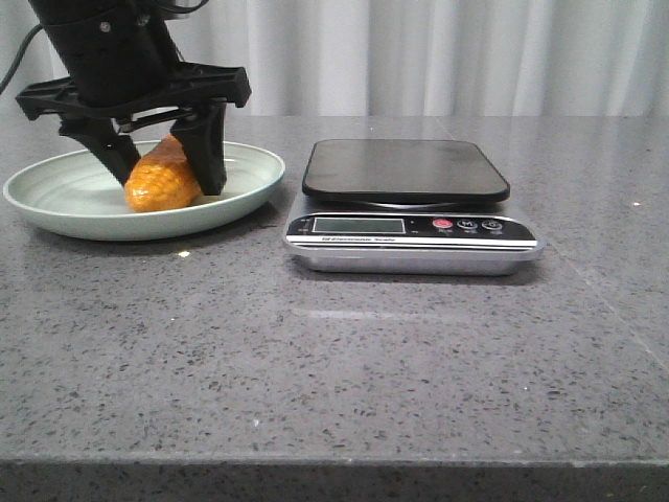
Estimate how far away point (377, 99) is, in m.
0.822
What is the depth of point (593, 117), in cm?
80.7
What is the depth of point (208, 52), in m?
0.791
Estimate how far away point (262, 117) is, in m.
0.764
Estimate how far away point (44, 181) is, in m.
0.405
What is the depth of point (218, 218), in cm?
32.7
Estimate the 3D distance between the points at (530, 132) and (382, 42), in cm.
26.5
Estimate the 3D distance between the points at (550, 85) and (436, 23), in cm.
22.6
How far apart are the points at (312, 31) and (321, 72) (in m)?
0.075
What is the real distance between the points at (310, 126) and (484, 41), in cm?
29.9
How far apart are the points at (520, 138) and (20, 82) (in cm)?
76.4
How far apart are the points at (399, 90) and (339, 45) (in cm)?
13.5
